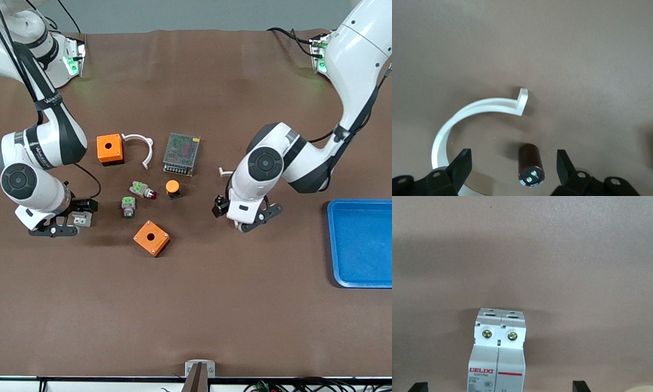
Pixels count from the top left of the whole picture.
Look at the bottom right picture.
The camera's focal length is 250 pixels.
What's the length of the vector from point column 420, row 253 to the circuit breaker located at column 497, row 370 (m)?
0.112 m.

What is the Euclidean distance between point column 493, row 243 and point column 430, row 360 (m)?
0.120 m.

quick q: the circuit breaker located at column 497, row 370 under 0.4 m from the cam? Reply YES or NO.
YES.

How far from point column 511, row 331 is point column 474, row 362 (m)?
0.033 m.

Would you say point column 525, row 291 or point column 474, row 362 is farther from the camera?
Point column 525, row 291.

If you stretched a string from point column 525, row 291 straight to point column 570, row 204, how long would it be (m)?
0.078 m.

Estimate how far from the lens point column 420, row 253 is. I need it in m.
0.195 m.

